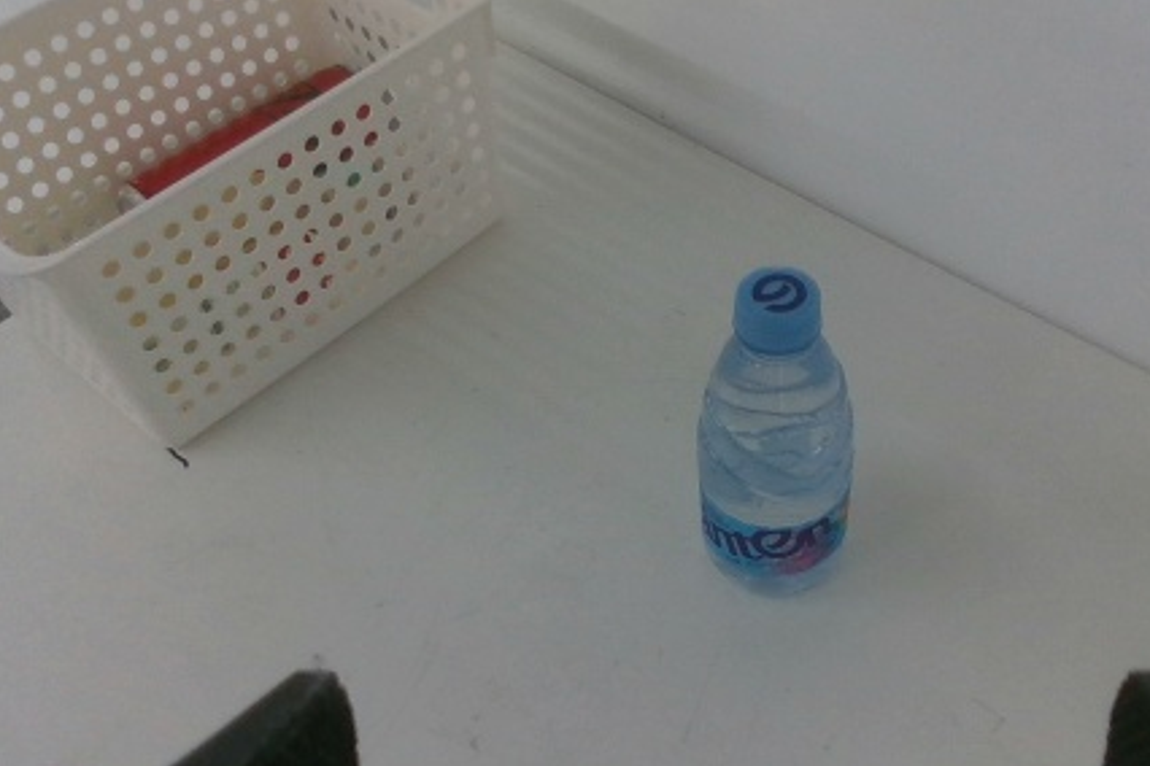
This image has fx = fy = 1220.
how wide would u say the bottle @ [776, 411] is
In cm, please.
5.8 cm
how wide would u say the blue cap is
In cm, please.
2.9 cm
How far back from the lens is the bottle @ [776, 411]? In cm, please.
45.5 cm
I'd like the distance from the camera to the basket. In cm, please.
54.1 cm
